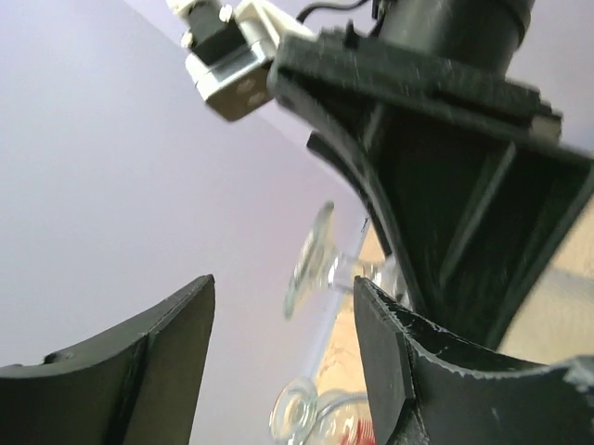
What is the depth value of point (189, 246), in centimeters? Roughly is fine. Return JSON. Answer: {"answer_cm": 63}
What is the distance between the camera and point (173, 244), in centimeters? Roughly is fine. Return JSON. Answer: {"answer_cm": 61}
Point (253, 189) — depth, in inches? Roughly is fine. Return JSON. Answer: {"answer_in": 28}
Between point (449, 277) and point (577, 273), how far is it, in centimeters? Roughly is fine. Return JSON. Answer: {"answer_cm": 42}
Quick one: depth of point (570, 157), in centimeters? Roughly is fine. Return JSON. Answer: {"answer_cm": 10}
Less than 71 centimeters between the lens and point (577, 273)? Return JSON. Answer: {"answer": true}
